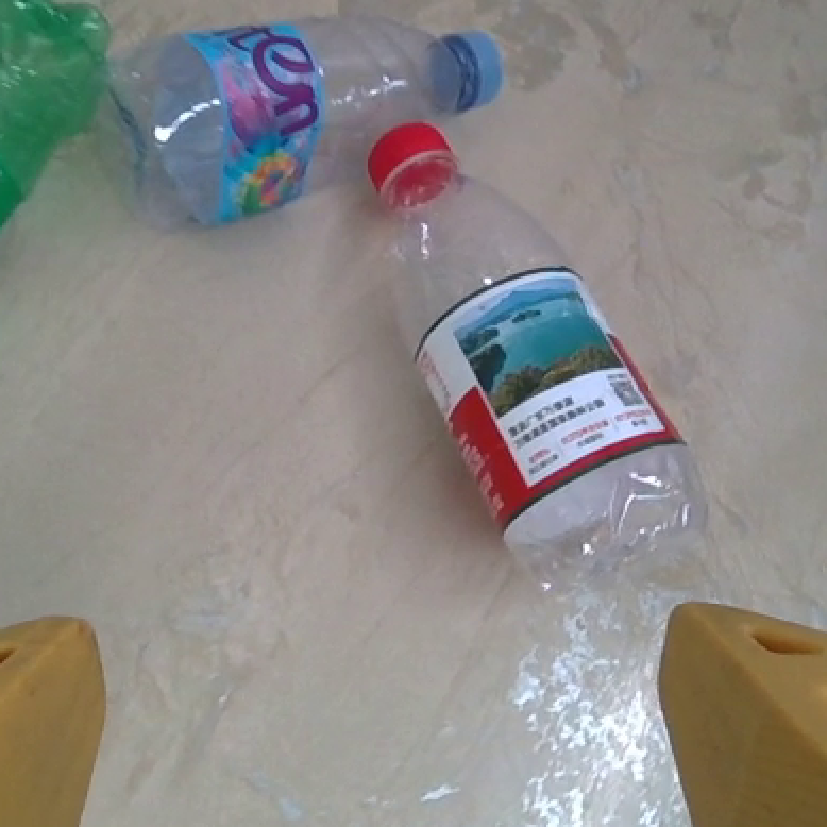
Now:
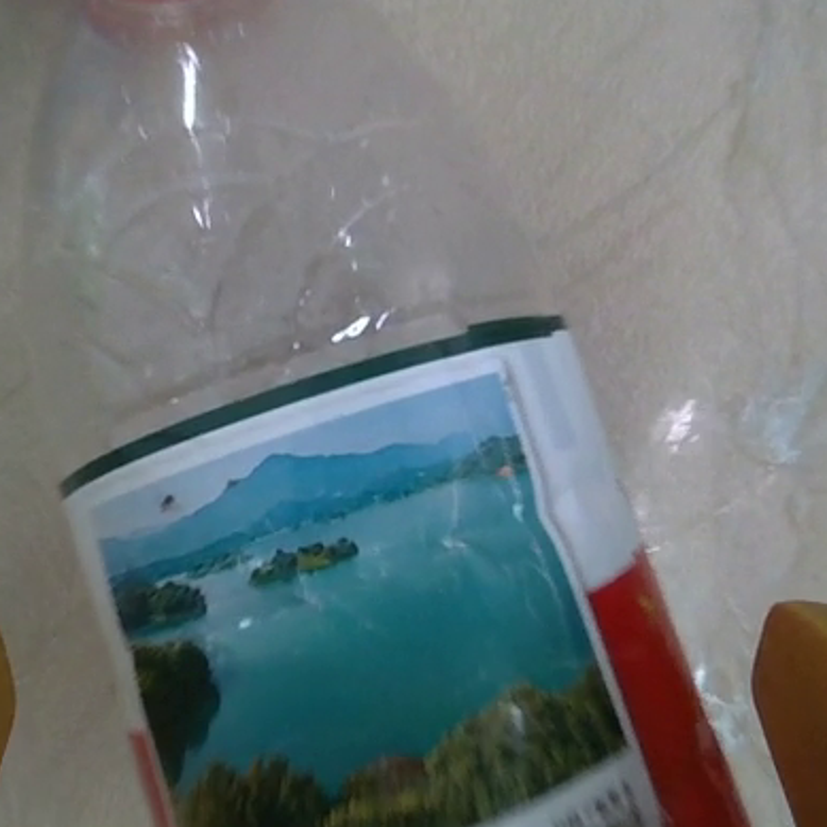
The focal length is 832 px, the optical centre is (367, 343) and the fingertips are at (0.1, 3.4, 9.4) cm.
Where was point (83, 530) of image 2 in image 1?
[444, 334]
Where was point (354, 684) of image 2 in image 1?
[546, 344]
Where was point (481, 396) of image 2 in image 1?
[565, 281]
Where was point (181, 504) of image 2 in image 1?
[486, 308]
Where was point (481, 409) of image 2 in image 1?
[566, 284]
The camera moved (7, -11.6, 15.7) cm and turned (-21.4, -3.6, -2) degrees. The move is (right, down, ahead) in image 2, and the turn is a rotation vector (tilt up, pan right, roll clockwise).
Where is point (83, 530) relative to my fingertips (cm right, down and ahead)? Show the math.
Same point in image 1: (444, 334)
Lens distortion: small
With the camera's turn undone = (444, 334) rotated by (21.4, 3.6, 2) degrees = (512, 9)
Parallax in y = 9 - 530 = -521 px
Pixels from centre = 9 - 343 = -334 px
Depth = (focal length · move down - pixels from centre · move ahead) / parallax = (832 · (-11.6) - (-334) · 15.7) / (-521) = (-9651.2 - (-5243.8)) / (-521) = -4407.4 / (-521) = 8.5 cm
Right of the camera = (x - centre x) · depth / focal length = (83 - 367) · 8.5 / 832 = -2.9 cm
Down from the camera = (y - centre y) · depth / focal length = (530 - 343) · 8.5 / 832 = 1.9 cm
From the fingertips = (right, down, depth) - fingertips = (-2.9, 1.9, 8.5) - (0.1, 3.4, 9.4) = (-3.0, -1.5, -0.9) cm
Between the fingers? maybe
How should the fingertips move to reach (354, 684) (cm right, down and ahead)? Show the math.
Same point in image 1: (546, 344)
Lens distortion: small
With the camera's turn undone = (546, 344) rotated by (21.4, 3.6, 2) degrees = (623, 23)
Parallax in y = 23 - 684 = -661 px
Pixels from centre = 23 - 343 = -320 px
Depth = (focal length · move down - pixels from centre · move ahead) / parallax = (832 · (-11.6) - (-320) · 15.7) / (-661) = (-9651.2 - (-5024)) / (-661) = -4627.2 / (-661) = 7.0 cm
Right of the camera = (x - centre x) · depth / focal length = (354 - 367) · 7.0 / 832 = -0.1 cm
Down from the camera = (y - centre y) · depth / focal length = (684 - 343) · 7.0 / 832 = 2.9 cm
From the fingertips = (right, down, depth) - fingertips = (-0.1, 2.9, 7.0) - (0.1, 3.4, 9.4) = (-0.2, -0.5, -2.4) cm
Between the fingers? maybe
